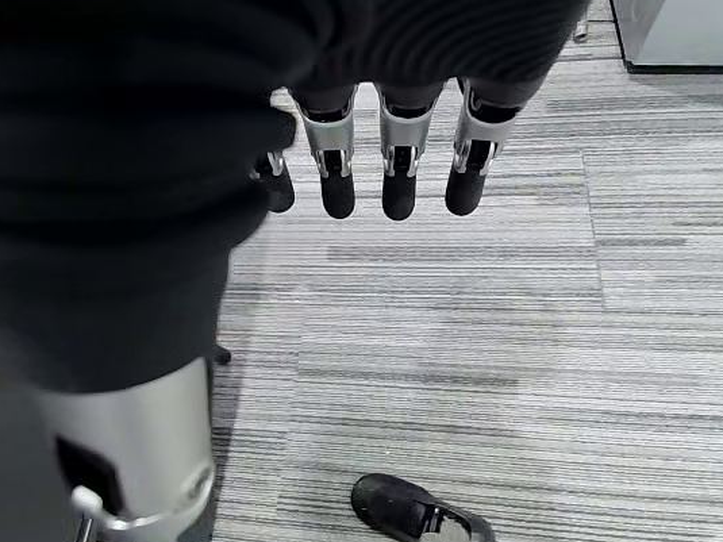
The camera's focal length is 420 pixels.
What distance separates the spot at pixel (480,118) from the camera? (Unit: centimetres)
13.8 centimeters
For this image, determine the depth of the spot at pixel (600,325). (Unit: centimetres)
60.9 centimeters
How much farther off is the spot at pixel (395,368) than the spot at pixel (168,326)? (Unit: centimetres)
56.0 centimeters
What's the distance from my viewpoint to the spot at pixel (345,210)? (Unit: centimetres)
20.1 centimeters
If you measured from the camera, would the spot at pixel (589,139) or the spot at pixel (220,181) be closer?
the spot at pixel (220,181)
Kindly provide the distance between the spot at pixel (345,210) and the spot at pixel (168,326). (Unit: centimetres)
14.5 centimeters
